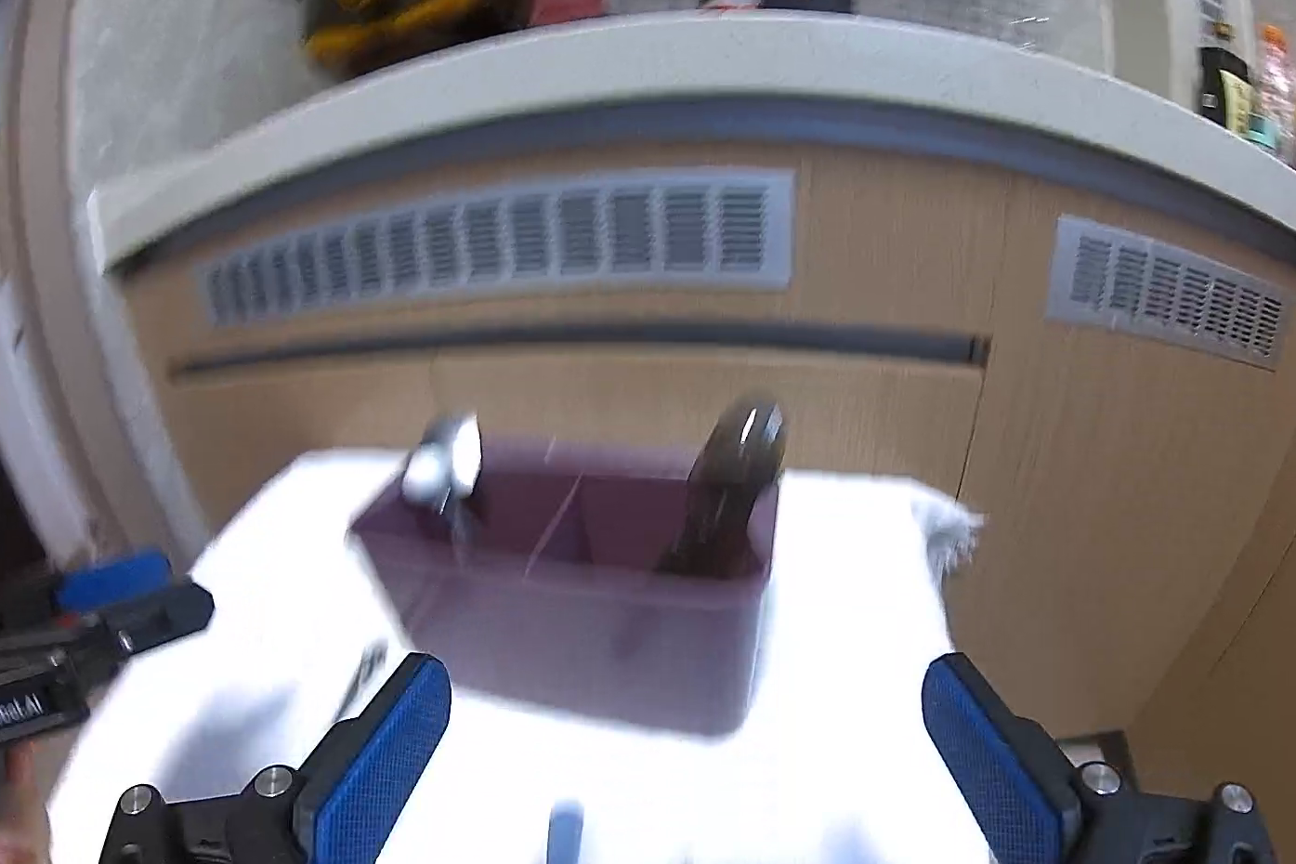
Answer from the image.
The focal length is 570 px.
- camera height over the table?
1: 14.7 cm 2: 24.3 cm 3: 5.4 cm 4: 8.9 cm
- 2: 24.3 cm
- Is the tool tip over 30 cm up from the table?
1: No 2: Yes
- 1: No
